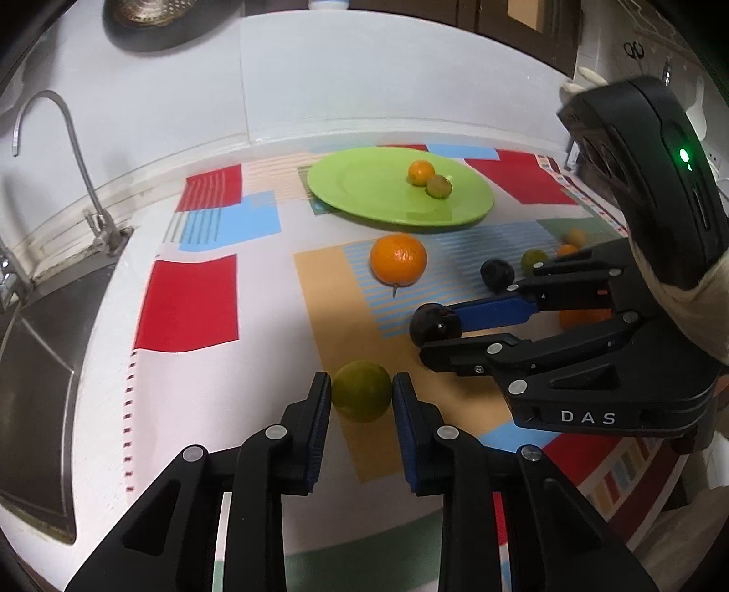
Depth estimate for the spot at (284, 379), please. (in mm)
The spot at (284, 379) sits about 156 mm away.
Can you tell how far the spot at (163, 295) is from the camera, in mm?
About 182 mm from the camera.
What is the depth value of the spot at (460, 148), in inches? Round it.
16 in or so.
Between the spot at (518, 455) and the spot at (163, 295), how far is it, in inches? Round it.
Around 9 in, point to point.
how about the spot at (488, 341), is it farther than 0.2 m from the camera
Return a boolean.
False
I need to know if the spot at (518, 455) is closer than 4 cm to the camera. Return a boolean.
False
